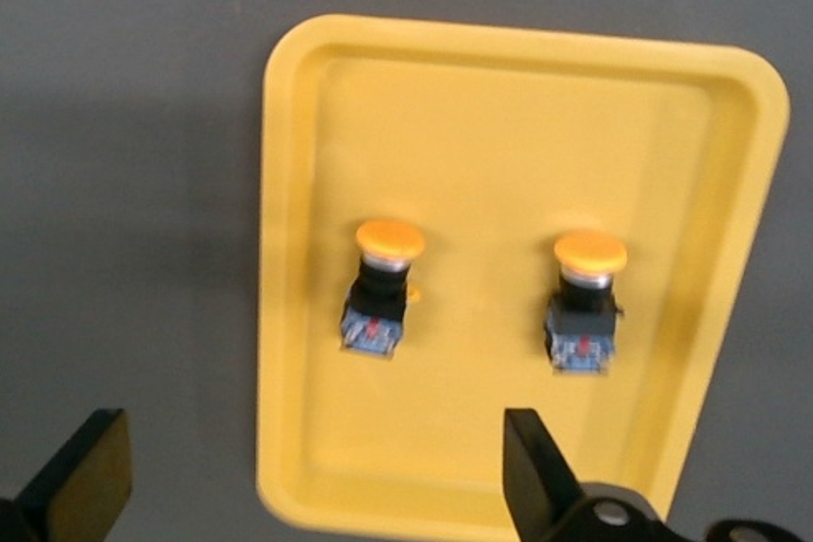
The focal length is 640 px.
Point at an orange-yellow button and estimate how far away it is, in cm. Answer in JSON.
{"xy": [589, 252], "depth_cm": 35.2}
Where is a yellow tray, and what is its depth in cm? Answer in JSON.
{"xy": [503, 139], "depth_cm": 36.2}
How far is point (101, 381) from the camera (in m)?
0.443
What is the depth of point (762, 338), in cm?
39.1
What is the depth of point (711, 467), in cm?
42.5
